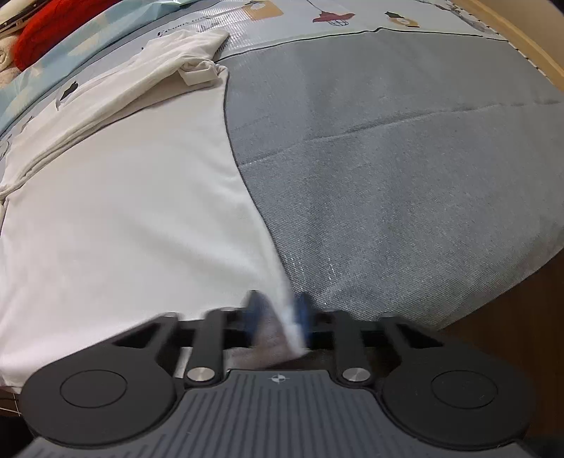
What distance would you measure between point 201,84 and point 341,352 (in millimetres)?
318

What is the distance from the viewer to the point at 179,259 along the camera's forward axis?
189 millimetres

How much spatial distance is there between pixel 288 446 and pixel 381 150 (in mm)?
221

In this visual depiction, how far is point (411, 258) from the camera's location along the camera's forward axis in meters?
0.170

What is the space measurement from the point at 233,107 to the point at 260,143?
2.58 inches

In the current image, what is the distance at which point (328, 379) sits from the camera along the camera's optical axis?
2.22 inches

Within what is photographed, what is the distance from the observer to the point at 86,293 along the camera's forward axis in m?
0.189

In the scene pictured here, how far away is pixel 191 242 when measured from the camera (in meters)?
0.193

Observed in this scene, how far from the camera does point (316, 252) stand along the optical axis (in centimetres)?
18.0

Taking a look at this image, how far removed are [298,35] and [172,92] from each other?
0.200 metres

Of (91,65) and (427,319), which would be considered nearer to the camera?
(427,319)

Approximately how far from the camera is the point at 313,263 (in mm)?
178

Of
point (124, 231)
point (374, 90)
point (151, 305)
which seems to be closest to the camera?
point (151, 305)

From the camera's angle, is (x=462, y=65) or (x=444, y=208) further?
(x=462, y=65)

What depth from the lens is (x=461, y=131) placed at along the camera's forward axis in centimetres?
20.7

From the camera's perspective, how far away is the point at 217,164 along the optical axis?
219 millimetres

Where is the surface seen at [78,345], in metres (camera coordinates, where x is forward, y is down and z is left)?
(0.172, 0.098, 0.182)

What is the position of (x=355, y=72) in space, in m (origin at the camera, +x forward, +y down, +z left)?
(0.252, -0.189, -0.087)

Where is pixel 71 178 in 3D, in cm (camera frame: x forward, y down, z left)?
(24.6, -7.2, 25.9)

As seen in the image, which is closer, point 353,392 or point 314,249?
point 353,392

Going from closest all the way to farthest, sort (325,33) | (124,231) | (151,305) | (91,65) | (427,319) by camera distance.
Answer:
(427,319)
(151,305)
(124,231)
(325,33)
(91,65)

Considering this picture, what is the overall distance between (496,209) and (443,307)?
0.350 ft

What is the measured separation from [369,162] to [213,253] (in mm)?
143
